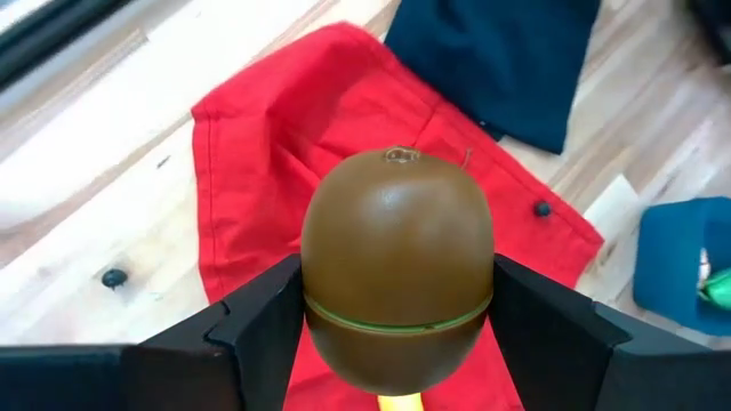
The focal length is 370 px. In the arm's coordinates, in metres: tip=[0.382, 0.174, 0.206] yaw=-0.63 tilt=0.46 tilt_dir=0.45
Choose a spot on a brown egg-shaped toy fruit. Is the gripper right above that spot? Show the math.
Brown egg-shaped toy fruit: at (398, 257)
Spot straight below the gripper: (402, 273)
Offset right in the picture ≈ -0.011 m
Offset up in the picture ≈ 0.007 m
Picture right, in the arm's axes = (cos(yaw), sin(yaw)) = (cos(-0.63), sin(-0.63)) = (0.808, -0.589)
Picture up, in the arm's axes = (-sin(yaw), cos(yaw)) = (0.589, 0.808)
Move = offset right × picture right + offset up × picture up = -0.011 × (0.808, -0.589) + 0.007 × (0.589, 0.808) = (-0.005, 0.012) m
Target = tip + move = (0.382, 0.174) + (-0.005, 0.012) = (0.377, 0.186) m
Distance to move = √((-0.005)² + 0.012²) = 0.013 m
Lined up (within 0.02 m)? 0.013 < 0.02, so yes
